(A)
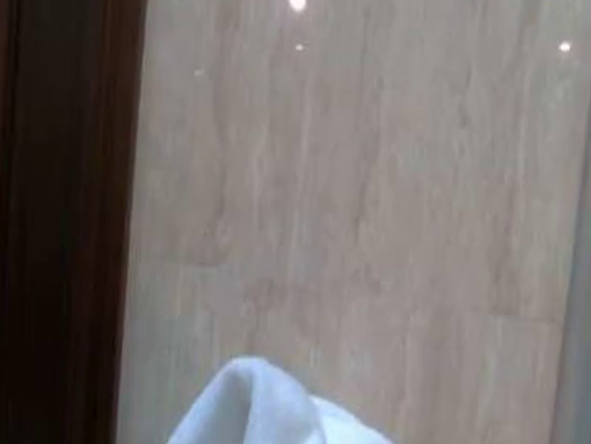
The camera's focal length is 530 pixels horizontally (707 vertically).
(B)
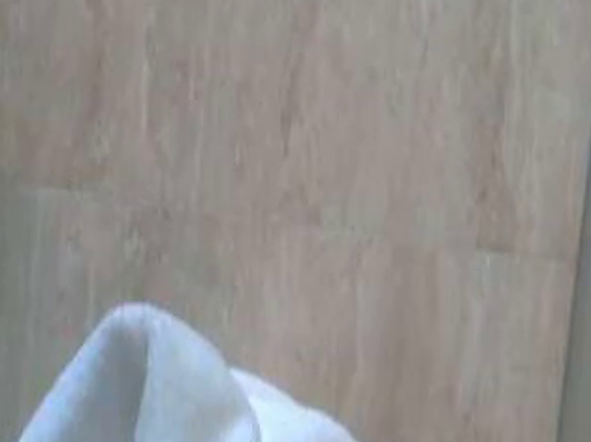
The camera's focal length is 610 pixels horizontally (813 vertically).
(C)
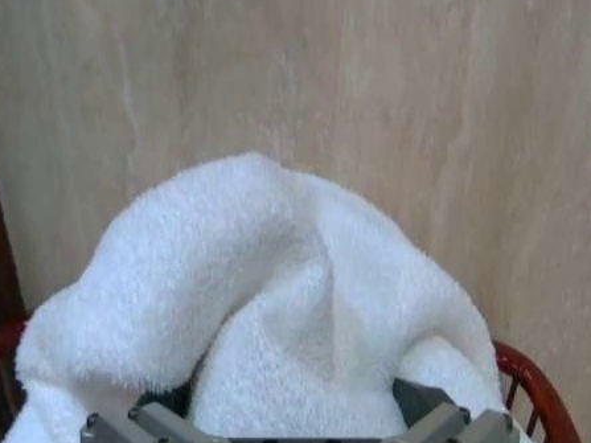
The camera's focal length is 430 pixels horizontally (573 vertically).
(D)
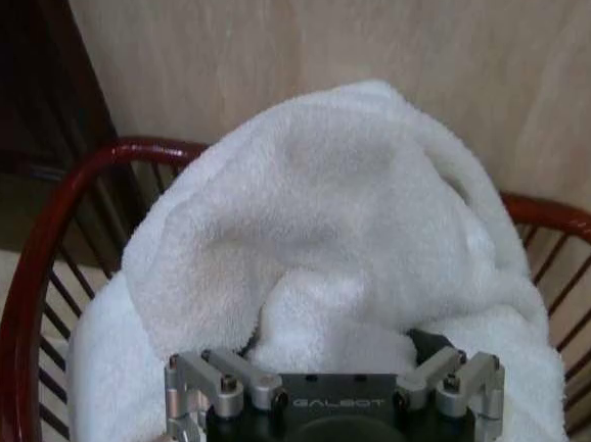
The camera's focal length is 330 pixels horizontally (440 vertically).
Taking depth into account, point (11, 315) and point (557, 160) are 37.0 centimetres apart.
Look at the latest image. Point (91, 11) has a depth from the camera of 23.9 centimetres.
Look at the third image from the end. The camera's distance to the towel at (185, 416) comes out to 32.0 centimetres.
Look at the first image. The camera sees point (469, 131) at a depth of 61.7 centimetres.
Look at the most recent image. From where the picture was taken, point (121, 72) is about 26.2 centimetres away.
